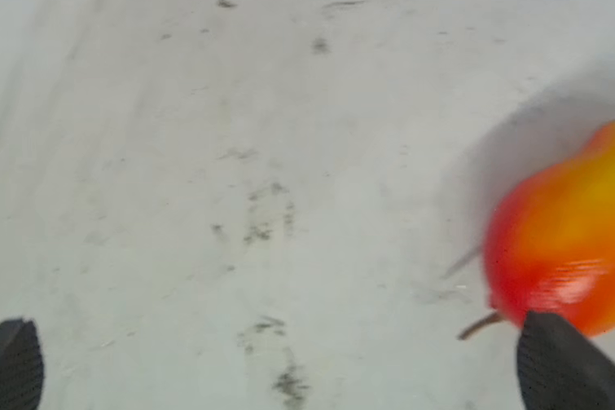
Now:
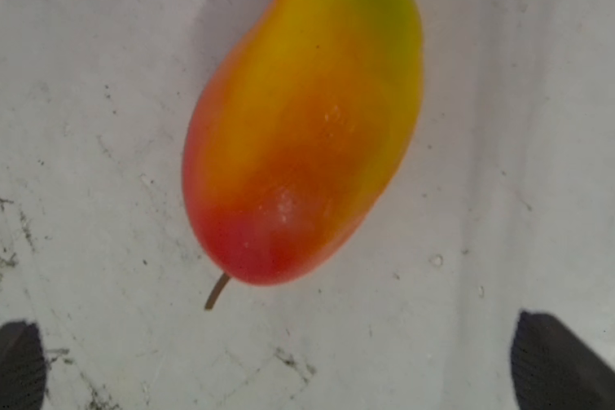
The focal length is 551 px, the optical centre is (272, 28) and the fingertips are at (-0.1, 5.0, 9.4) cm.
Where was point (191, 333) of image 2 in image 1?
[398, 357]
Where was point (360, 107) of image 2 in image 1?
out of view
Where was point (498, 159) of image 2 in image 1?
out of view
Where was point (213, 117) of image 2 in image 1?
[537, 199]
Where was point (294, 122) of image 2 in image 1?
out of view
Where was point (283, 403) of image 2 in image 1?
out of view
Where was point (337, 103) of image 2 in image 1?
out of view
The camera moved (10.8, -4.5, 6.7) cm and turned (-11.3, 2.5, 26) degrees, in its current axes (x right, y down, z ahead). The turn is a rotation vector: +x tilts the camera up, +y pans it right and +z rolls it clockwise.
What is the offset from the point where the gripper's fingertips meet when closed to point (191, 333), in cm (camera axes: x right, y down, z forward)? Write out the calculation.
In image 1: (398, 357)
Lens distortion: small
Corrected for the turn = (398, 357) rotated by (11.3, -2.5, -26) degrees = (461, 151)
Disparity in x = 461 - 191 = 270 px
Pixels from centre = 461 - 272 = 189 px
Depth = (focal length * move right - pixels from centre * move ahead) / disparity = (551 * 10.8 - 189 * 6.7) / 270 = (5950.8 - 1266.3) / 270 = 4684.5 / 270 = 17.4 cm
Right of the camera ≈ -2.6 cm
Down from the camera ≈ 9.1 cm
Offset = (right, down, depth) - fingertips = (-2.6, 9.1, 17.4) - (-0.1, 5.0, 9.4) = (-2.5, 4.1, 8.0) cm
Between the fingers? no
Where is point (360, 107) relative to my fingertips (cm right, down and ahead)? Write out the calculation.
In image 1: out of view, so can't triangulate
Estimated depth ≈ 11.9 cm
Right of the camera = (x - centre x) * depth / focal length = (360 - 272) * 11.9 / 551 = 1.9 cm
Down from the camera = (y - centre y) * depth / focal length = (107 - 28) * 11.9 / 551 = 1.7 cm
Offset = (right, down, depth) - fingertips = (1.9, 1.7, 11.9) - (-0.1, 5.0, 9.4) = (2.0, -3.3, 2.5) cm
Between the fingers? no
